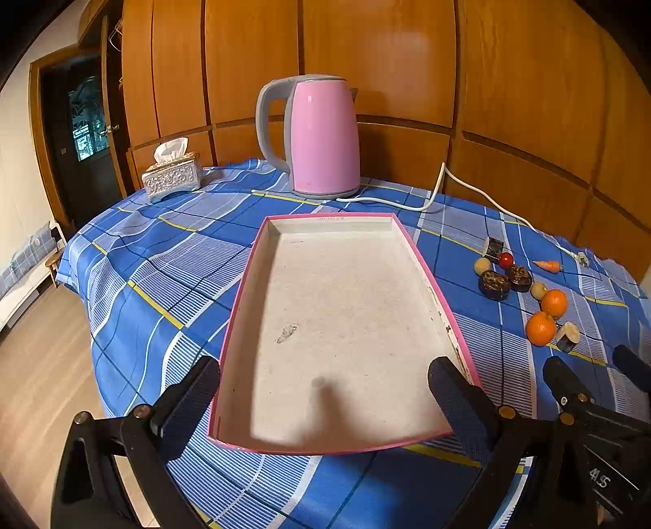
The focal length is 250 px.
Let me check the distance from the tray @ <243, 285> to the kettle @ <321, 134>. about 29.5 cm
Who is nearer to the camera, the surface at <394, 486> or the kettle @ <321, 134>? the surface at <394, 486>
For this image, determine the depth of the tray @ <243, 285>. about 23.3 cm
